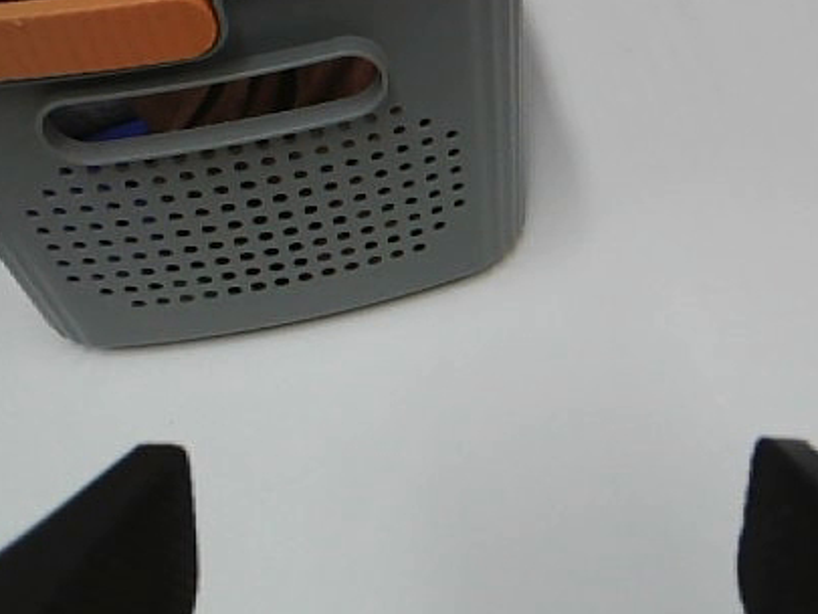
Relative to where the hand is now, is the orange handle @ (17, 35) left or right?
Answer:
Left.
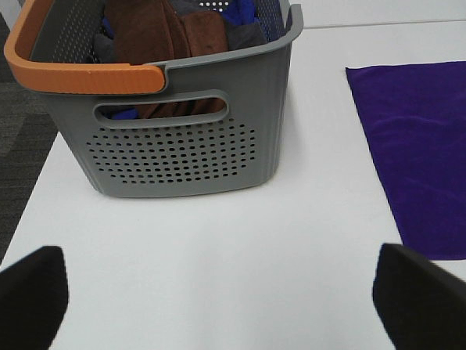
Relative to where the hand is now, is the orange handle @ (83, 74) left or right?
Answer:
Left.
